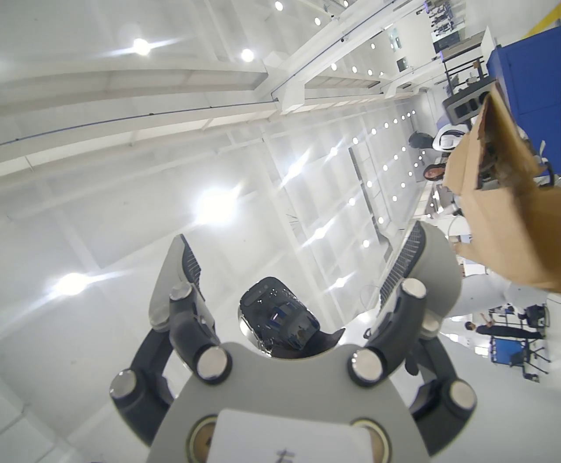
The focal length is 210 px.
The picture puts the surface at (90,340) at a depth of 266 centimeters.
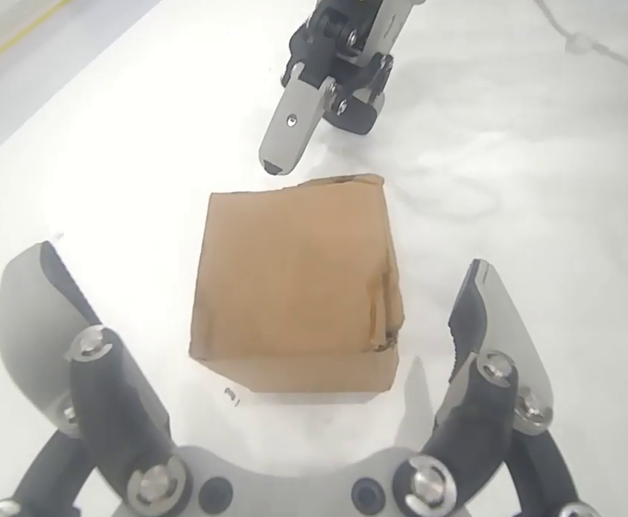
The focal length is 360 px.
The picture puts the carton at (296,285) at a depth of 14 centimeters.
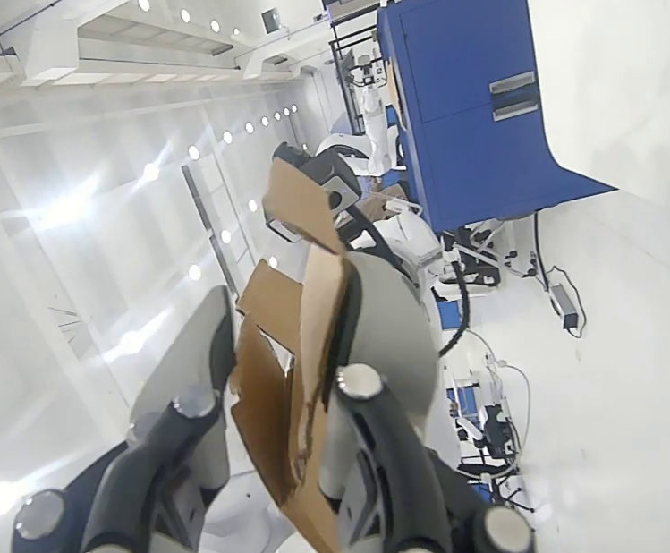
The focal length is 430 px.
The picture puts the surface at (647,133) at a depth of 42 centimeters.
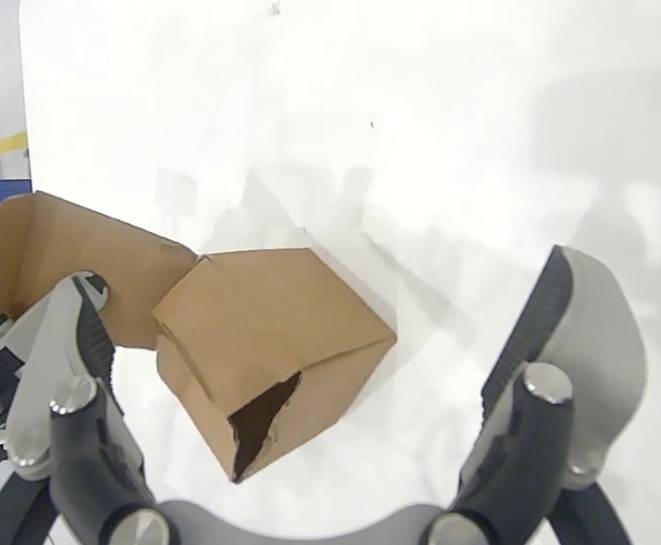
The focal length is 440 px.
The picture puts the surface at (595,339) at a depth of 8 centimeters.
